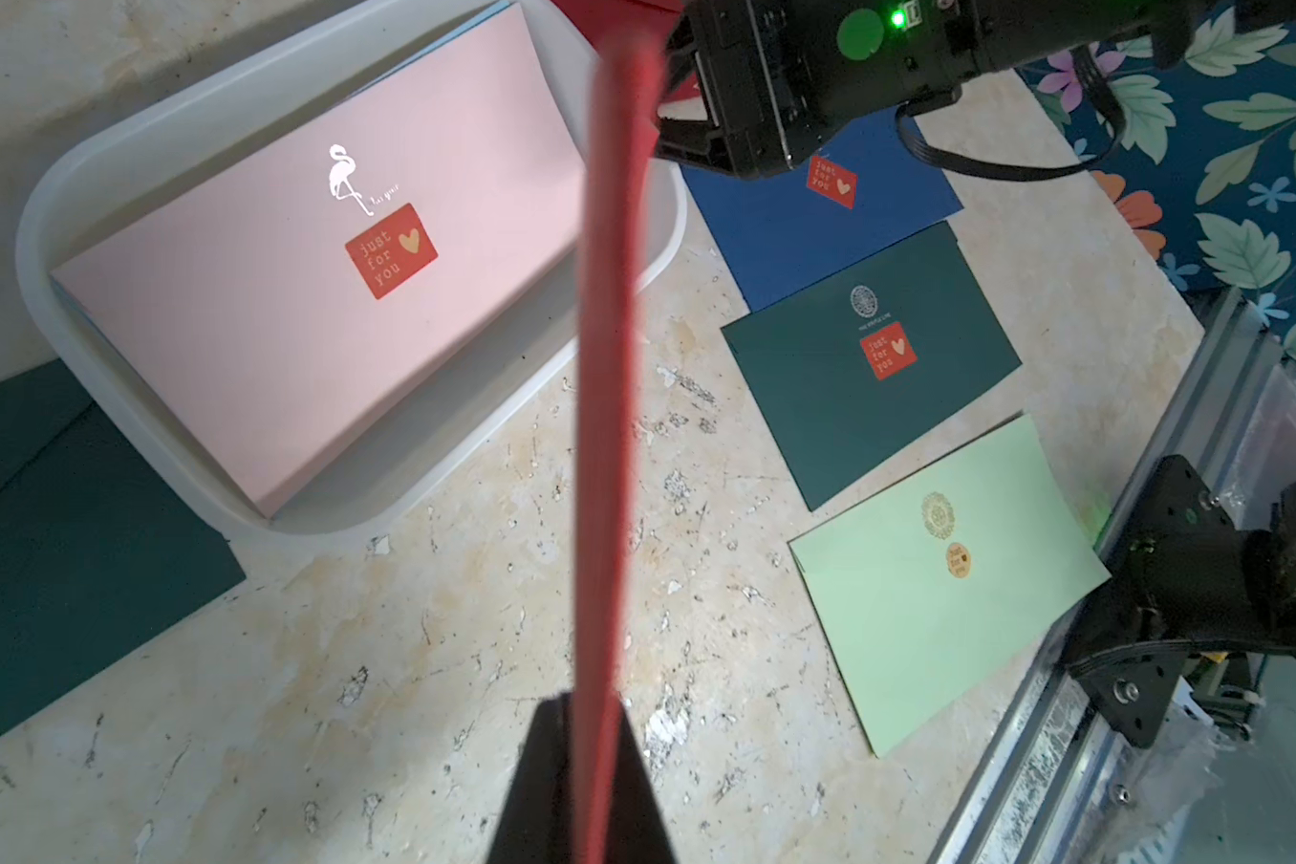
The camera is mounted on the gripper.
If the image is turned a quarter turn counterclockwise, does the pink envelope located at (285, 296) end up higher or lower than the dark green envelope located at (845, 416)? Lower.
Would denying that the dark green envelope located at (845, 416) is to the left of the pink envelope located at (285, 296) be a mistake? No.
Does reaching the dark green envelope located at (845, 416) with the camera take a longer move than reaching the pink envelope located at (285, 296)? Yes.
